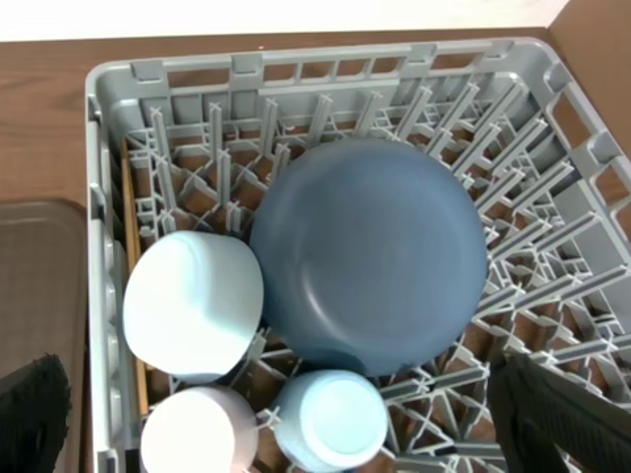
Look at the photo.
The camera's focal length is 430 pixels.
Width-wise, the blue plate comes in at 172mm.
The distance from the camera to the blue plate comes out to 310mm.
